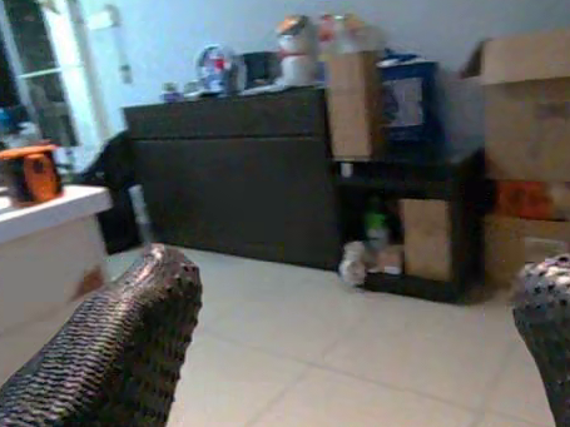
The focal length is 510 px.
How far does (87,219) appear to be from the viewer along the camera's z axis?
0.892m

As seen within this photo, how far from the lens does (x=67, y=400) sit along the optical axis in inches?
2.43

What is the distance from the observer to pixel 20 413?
0.206 feet

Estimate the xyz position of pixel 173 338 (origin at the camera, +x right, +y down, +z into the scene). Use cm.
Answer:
(-1.7, 2.0, 8.1)

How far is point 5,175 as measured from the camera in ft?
2.838

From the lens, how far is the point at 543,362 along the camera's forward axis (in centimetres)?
8.7

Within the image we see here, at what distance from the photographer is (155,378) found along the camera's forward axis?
0.243 feet

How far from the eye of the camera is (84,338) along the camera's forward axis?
0.068m

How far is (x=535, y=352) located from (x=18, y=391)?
0.272 feet

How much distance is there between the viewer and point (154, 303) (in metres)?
0.078

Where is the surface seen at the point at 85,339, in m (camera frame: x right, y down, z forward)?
(-0.026, 0.017, 0.068)

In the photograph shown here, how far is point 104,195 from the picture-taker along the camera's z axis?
3.002ft

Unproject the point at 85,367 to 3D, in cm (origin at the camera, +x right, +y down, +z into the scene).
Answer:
(-2.4, 1.9, 6.4)
